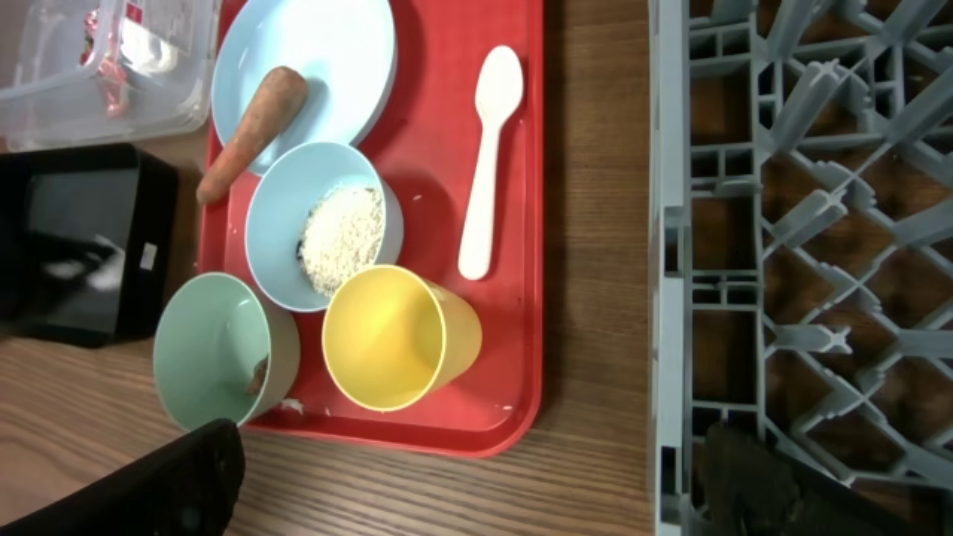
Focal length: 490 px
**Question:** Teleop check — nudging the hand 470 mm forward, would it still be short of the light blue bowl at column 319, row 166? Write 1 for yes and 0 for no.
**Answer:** 0

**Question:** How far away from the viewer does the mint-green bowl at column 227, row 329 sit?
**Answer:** 403 mm

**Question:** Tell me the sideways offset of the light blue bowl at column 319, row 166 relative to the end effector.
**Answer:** Left 114 mm

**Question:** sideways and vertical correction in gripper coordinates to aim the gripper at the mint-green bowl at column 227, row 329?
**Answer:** Left 207 mm / down 144 mm

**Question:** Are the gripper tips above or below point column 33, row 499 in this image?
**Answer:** Above

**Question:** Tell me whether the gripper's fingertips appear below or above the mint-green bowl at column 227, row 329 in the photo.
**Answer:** Below

